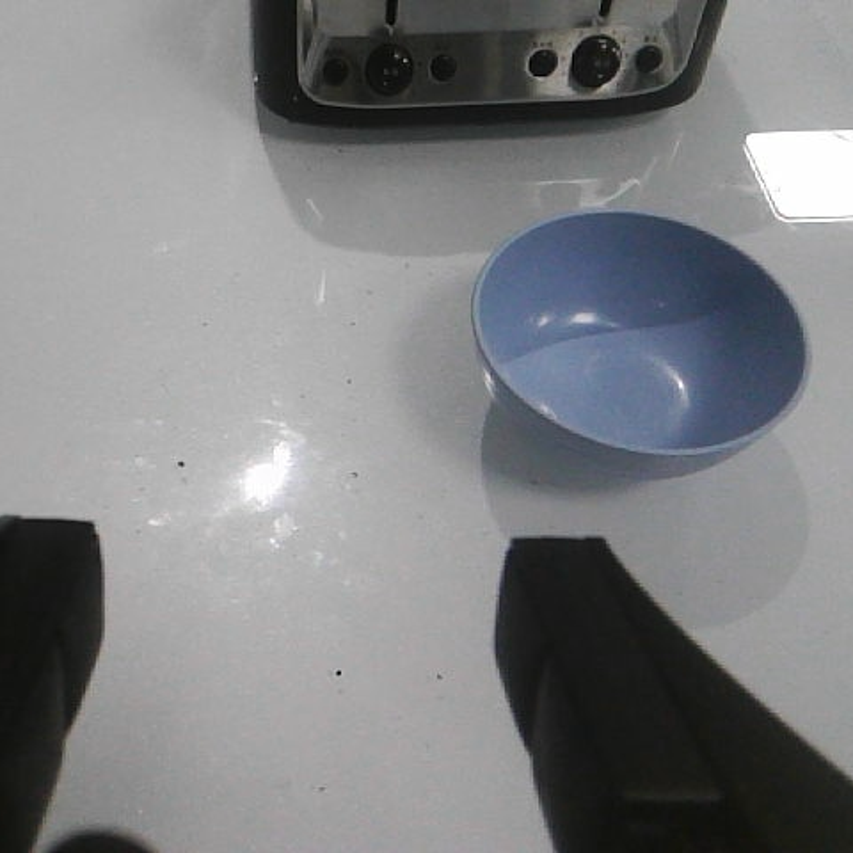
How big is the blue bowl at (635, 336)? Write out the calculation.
Real size ≈ 13.2 cm
Edge pixels: (491, 258), (780, 418)
Size in pixels = √((780 − 491)² + (418 − 258)²) = 330 px
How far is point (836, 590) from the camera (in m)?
0.348
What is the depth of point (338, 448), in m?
0.393
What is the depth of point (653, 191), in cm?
49.0
